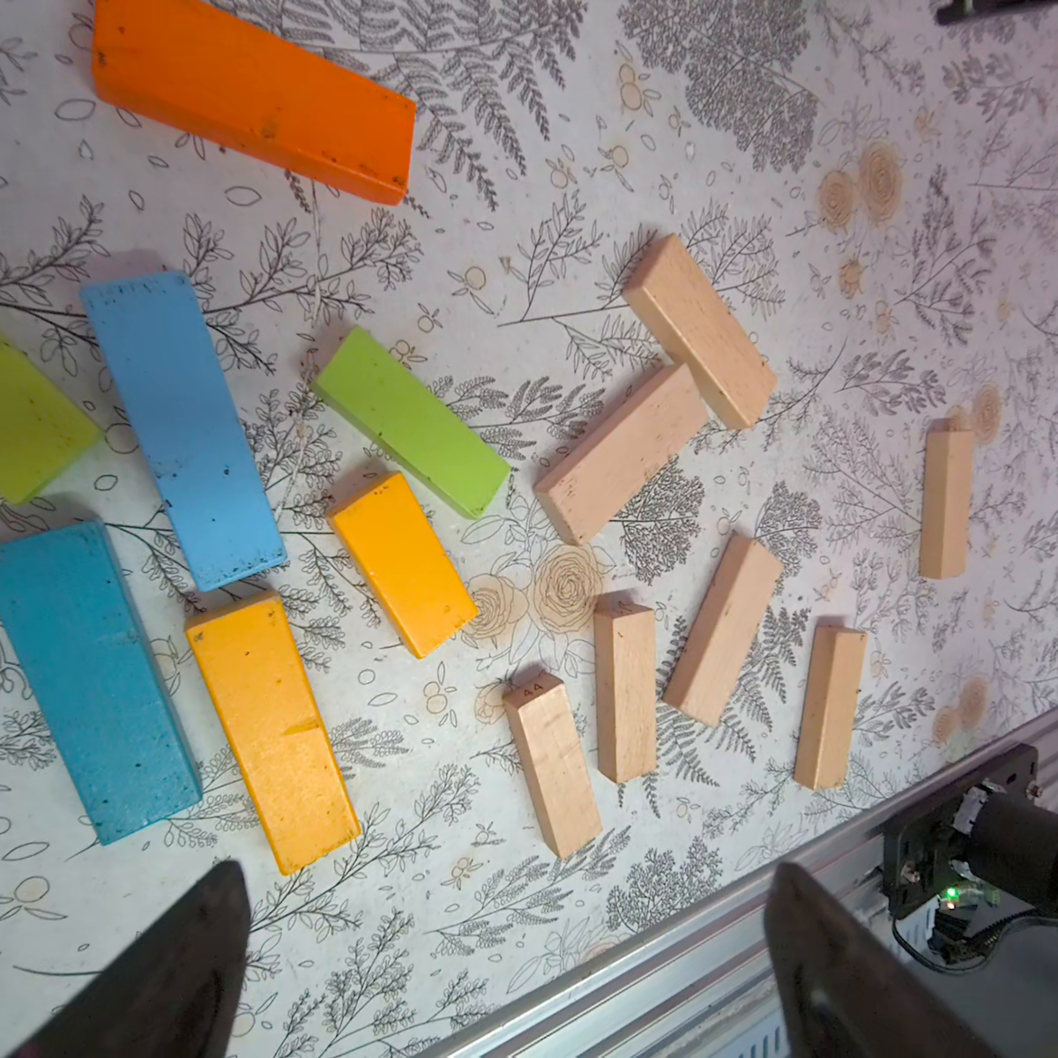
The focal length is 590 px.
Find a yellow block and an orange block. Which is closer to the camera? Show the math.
Yellow block: at (244, 637), depth ≈ 19.1 cm
Orange block: at (191, 68), depth ≈ 17.0 cm
Compare the depths: 17.0 < 19.1
Closer to the camera: orange block
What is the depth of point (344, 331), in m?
0.209
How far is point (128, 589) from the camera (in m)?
0.186
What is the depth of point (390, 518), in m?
0.211
